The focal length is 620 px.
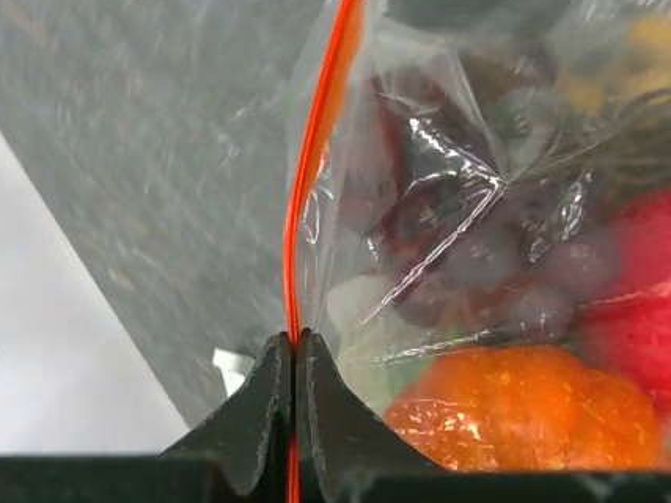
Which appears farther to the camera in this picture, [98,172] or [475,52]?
[98,172]

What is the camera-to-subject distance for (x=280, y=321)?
19.42 inches

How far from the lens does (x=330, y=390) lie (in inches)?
4.21

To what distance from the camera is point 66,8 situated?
19.57 inches

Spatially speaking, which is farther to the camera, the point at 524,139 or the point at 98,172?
the point at 98,172

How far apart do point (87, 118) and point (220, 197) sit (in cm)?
16.8

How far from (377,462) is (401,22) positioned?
29.5 cm

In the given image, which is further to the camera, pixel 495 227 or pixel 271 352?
pixel 495 227

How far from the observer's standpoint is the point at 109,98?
20.07 inches

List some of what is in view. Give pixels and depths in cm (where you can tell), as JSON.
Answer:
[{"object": "zipper", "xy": [324, 128]}, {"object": "bag", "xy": [498, 98], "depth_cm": 30.7}]

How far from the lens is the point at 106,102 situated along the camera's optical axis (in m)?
0.516

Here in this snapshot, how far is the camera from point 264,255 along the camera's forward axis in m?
0.471

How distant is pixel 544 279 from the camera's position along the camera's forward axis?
0.279 m

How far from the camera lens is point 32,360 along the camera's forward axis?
60.6 cm

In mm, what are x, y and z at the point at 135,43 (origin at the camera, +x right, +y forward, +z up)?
(-152, 463, 158)

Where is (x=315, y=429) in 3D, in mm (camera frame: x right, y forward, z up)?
(-3, 89, -26)

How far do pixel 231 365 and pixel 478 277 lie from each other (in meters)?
0.289

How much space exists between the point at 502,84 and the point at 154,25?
26.5 cm
